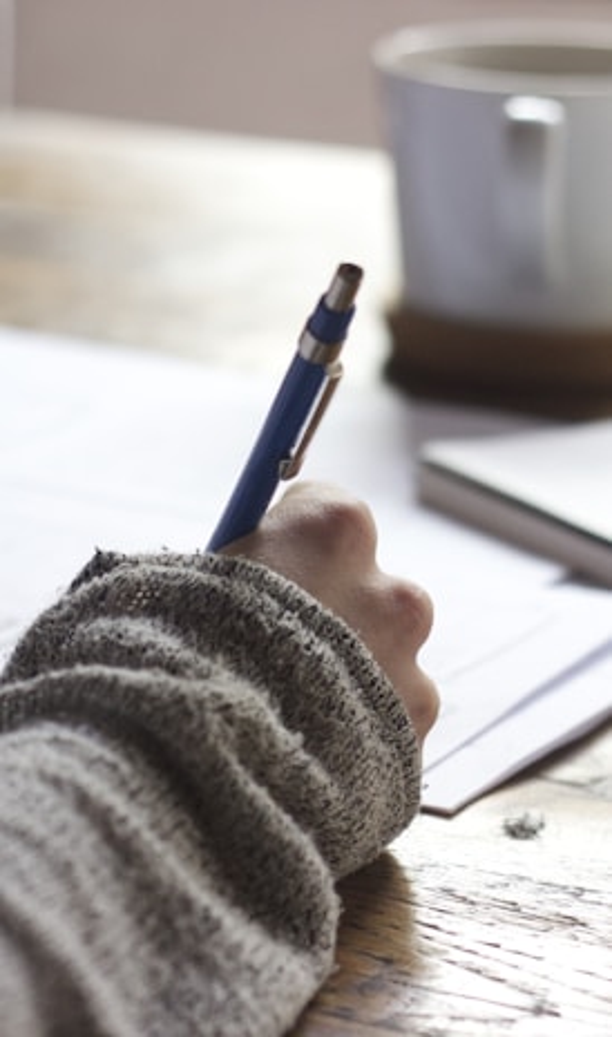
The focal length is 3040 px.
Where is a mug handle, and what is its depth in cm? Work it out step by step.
Position in the image: (532, 188)
Edges: (532, 97), (534, 284)
Span in pixels = sqrt((534 - 532)**2 + (284 - 97)**2) = 187 px
Physical span ~ 7.1 cm
Distance = focal length * physical span / span in pixels = 3040 * 7.1 / 187 = 115.4 cm
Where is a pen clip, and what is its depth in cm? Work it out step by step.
Position in the image: (311, 425)
Edges: (284, 479), (340, 365)
Span in pixels = sqrt((340 - 284)**2 + (479 - 365)**2) = 127 px
Physical span ~ 3.3 cm
Distance = focal length * physical span / span in pixels = 3040 * 3.3 / 127 = 79.0 cm
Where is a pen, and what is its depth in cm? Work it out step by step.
Position in the image: (293, 407)
Edges: (215, 550), (358, 267)
Span in pixels = sqrt((358 - 215)**2 + (550 - 267)**2) = 317 px
Physical span ~ 8.2 cm
Distance = focal length * physical span / span in pixels = 3040 * 8.2 / 317 = 78.6 cm
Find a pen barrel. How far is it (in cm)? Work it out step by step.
Position in the image: (271, 450)
Edges: (213, 550), (313, 363)
Span in pixels = sqrt((313 - 213)**2 + (550 - 363)**2) = 212 px
Physical span ~ 5.5 cm
Distance = focal length * physical span / span in pixels = 3040 * 5.5 / 212 = 78.9 cm
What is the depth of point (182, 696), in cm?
68.9
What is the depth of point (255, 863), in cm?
69.1
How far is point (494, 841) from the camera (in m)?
0.775
